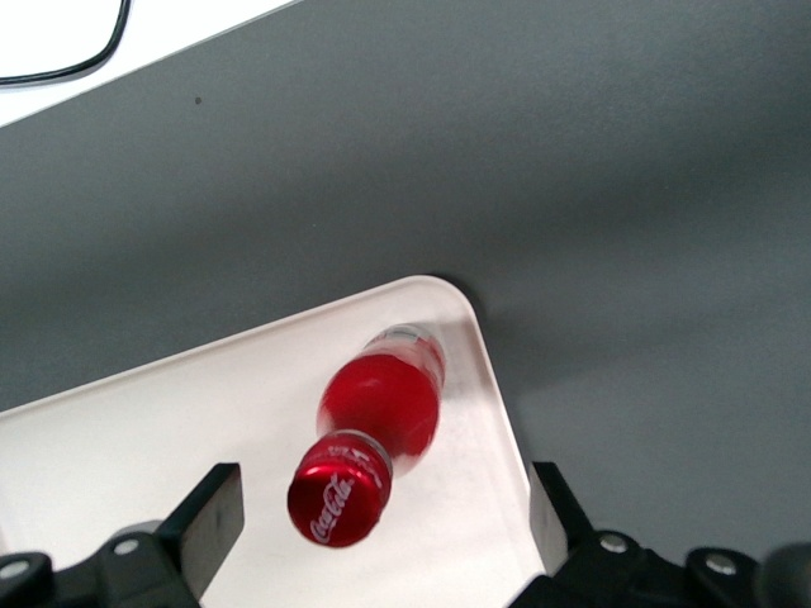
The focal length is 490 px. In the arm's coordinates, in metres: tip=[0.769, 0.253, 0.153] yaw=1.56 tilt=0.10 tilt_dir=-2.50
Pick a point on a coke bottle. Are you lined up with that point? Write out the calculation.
Coke bottle: pixel (378, 408)
Spot straight below the gripper: (380, 472)
Error right in the image ≈ -0.004 m
Error up in the image ≈ 0.013 m
Image right, in the arm's axes = (cos(yaw), sin(yaw)) = (cos(1.56), sin(1.56)) = (0.011, 1.000)
Image up, in the arm's axes = (-sin(yaw), cos(yaw)) = (-1.000, 0.011)
Move = error right × image right + error up × image up = -0.004 × (0.011, 1.000) + 0.013 × (-1.000, 0.011) = (-0.013, -0.004) m
Goal = tip + move = (0.769, 0.253) + (-0.013, -0.004) = (0.756, 0.249) m
Distance to move = √((-0.013)² + (-0.004)²) = 0.014 m
Lined up (within 0.02 m)? 0.014 < 0.02, so yes
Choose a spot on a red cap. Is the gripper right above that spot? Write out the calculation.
Red cap: pixel (338, 490)
Spot straight below the gripper: (380, 472)
Error right in the image ≈ -0.010 m
Error up in the image ≈ 0.001 m
Image right, in the arm's axes = (cos(yaw), sin(yaw)) = (cos(1.56), sin(1.56)) = (0.011, 1.000)
Image up, in the arm's axes = (-sin(yaw), cos(yaw)) = (-1.000, 0.011)
Move = error right × image right + error up × image up = -0.010 × (0.011, 1.000) + 0.001 × (-1.000, 0.011) = (-0.001, -0.010) m
Goal = tip + move = (0.769, 0.253) + (-0.001, -0.010) = (0.768, 0.243) m
Distance to move = √((-0.001)² + (-0.010)²) = 0.010 m
Lined up (within 0.02 m)? 0.010 < 0.02, so yes
